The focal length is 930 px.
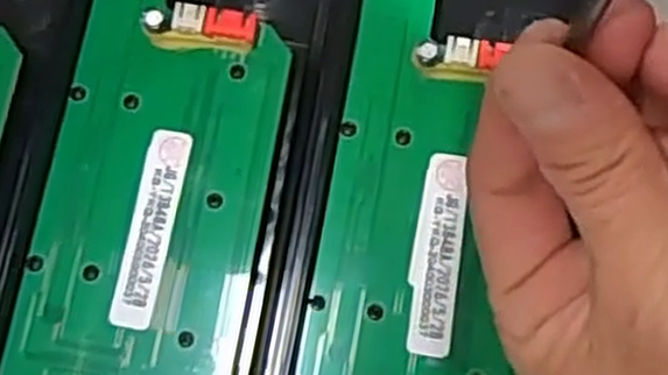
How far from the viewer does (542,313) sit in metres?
0.187

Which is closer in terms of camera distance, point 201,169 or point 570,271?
point 570,271

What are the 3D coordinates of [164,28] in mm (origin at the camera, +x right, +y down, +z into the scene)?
(-43, -41, 237)

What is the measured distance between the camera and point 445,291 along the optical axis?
22.7 cm

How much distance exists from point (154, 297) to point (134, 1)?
0.255ft

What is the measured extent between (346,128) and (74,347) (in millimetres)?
85

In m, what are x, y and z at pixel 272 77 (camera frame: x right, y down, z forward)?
(-0.016, -0.028, 0.239)

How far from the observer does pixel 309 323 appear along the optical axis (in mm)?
228

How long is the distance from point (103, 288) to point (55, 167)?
33mm

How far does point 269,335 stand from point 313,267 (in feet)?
0.065

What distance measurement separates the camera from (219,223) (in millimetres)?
231

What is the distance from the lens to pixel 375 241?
230mm

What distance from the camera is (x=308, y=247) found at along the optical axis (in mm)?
233

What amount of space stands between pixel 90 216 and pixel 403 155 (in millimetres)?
79

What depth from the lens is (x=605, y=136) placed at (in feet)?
0.510

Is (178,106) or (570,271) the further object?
(178,106)

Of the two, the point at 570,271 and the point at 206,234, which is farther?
the point at 206,234

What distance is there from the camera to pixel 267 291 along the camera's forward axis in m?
0.234

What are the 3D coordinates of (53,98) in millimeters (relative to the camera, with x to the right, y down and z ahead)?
(-72, -23, 240)

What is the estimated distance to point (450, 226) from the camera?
0.230 metres

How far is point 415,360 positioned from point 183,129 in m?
0.081
